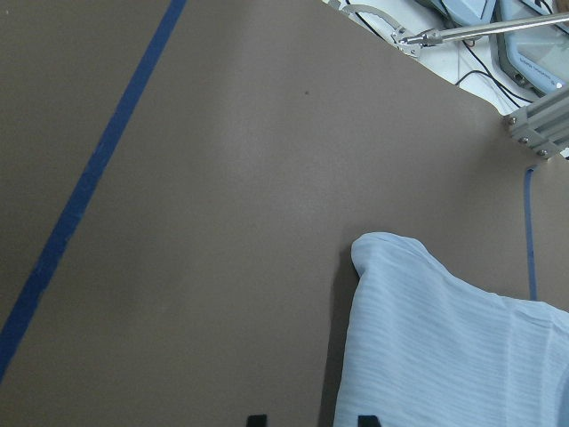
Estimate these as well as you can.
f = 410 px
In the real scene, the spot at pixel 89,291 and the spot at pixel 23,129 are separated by 10.1 cm, point to point.
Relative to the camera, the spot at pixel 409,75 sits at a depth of 42.7 cm.
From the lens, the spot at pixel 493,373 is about 34.3 cm away.
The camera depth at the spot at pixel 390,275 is 32.3 cm.
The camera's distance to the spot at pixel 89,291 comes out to 22.5 cm.
